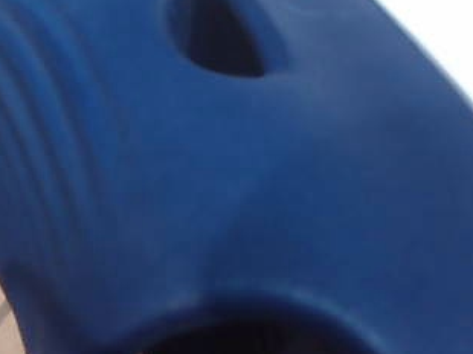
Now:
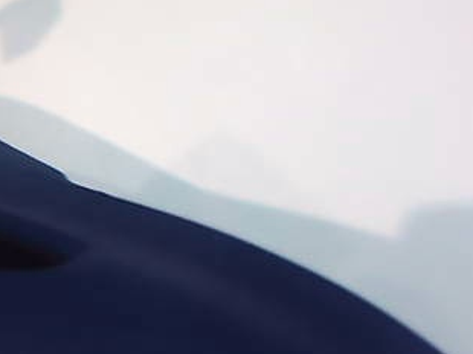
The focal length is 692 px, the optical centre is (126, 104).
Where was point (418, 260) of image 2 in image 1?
out of view
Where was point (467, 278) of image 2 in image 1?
out of view
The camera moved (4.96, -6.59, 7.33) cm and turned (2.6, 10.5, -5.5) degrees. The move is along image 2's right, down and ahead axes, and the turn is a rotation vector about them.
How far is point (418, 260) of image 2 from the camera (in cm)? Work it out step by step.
In image 1: out of view, so can't triangulate
Estimated depth ≈ 28.5 cm
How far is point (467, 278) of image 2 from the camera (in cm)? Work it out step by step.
In image 1: out of view, so can't triangulate
Estimated depth ≈ 27.3 cm
